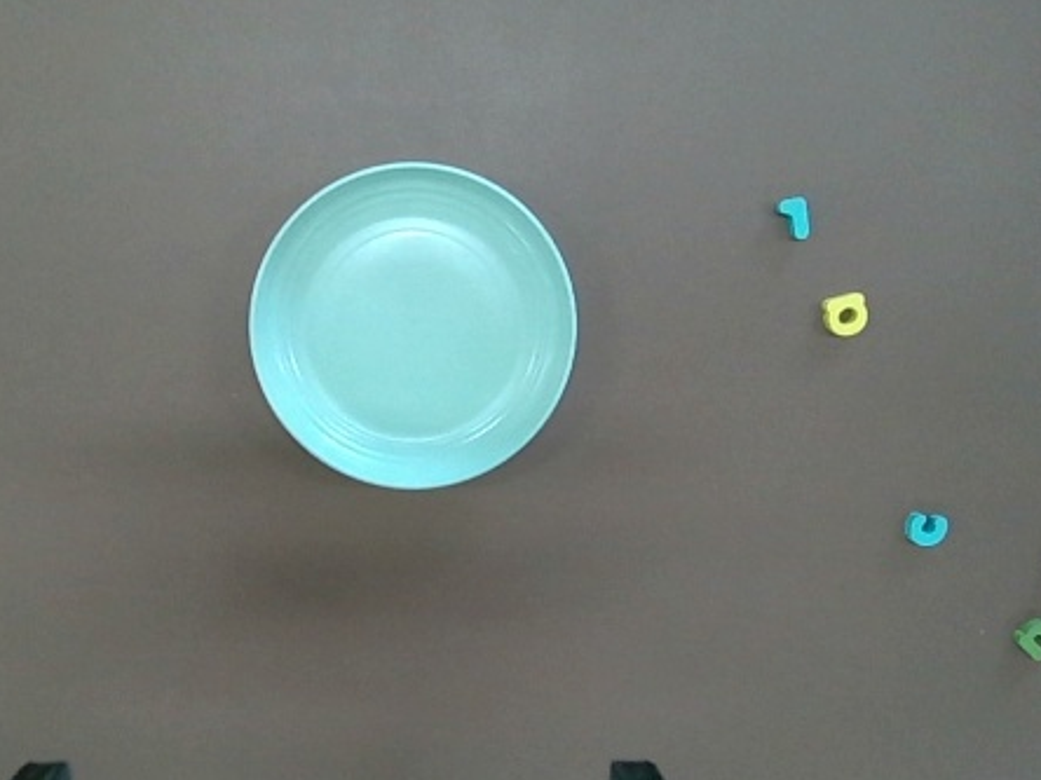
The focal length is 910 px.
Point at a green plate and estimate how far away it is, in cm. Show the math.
Location: (416, 324)
Opposite edges: (296, 209), (528, 441)
Size in the image = sqrt((528 - 296)**2 + (441 - 209)**2) = 328 px
True size ~ 19.9 cm
Depth = focal length * true size / size in the image = 910 * 19.9 / 328 = 55.2 cm
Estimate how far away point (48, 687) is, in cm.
62.4
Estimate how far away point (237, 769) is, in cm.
63.8
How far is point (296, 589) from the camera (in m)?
0.609
